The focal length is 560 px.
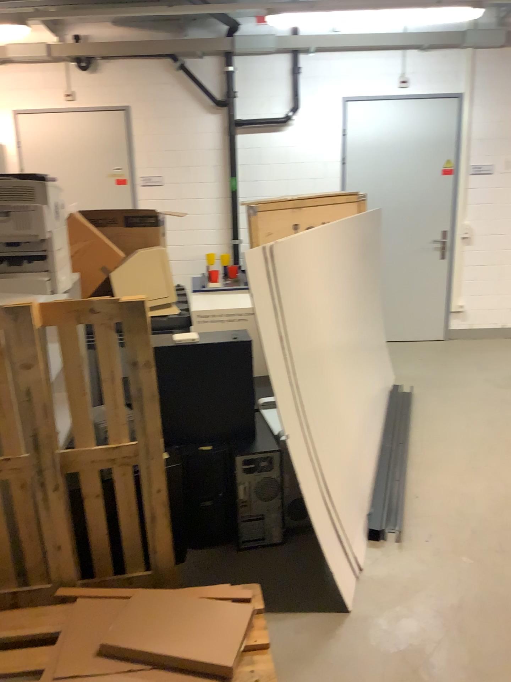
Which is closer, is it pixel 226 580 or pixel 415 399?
pixel 226 580

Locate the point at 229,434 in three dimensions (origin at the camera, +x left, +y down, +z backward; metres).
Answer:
(0.11, 0.45, -2.51)

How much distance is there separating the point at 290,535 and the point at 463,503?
90 cm

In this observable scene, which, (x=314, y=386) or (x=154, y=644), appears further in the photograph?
(x=314, y=386)

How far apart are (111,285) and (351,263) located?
1.49 metres

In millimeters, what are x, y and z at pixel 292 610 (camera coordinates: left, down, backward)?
(-144, 1041, -2125)

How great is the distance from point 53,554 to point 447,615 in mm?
1468

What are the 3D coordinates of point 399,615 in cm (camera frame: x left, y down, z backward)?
(-53, 104, -208)

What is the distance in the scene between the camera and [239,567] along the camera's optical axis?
2373 millimetres

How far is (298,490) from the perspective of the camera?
8.44 ft

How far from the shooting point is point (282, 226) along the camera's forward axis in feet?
12.0

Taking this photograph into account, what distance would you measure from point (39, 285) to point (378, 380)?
2.57 metres

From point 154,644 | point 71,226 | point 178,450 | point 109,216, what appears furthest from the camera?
point 109,216

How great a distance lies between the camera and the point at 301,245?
2504 millimetres

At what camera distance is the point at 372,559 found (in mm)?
2396

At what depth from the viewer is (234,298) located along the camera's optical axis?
143 inches

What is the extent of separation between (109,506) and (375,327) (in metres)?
2.68

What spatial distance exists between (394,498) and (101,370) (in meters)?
1.64

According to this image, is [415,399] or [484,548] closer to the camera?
[484,548]

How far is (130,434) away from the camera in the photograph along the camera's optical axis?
2.20m

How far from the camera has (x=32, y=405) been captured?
1.96 metres

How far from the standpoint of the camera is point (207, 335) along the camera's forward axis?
251 cm

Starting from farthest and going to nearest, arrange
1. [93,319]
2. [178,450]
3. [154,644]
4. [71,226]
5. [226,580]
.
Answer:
[71,226], [178,450], [226,580], [93,319], [154,644]
